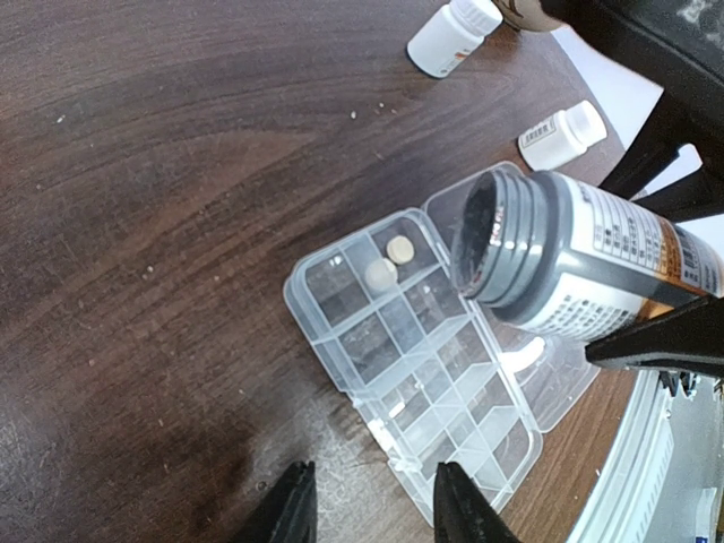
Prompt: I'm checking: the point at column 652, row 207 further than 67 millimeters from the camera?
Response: Yep

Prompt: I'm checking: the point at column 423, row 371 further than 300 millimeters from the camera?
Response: Nope

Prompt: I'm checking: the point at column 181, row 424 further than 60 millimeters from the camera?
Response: Yep

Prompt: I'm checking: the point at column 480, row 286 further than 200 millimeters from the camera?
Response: Nope

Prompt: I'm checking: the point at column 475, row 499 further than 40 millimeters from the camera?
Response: Yep

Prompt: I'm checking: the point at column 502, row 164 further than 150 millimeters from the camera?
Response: Yep

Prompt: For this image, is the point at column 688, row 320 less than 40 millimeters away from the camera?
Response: Nope

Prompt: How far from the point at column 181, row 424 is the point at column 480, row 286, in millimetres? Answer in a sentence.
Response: From the point at column 480, row 286 to the point at column 181, row 424 it is 99 millimeters.

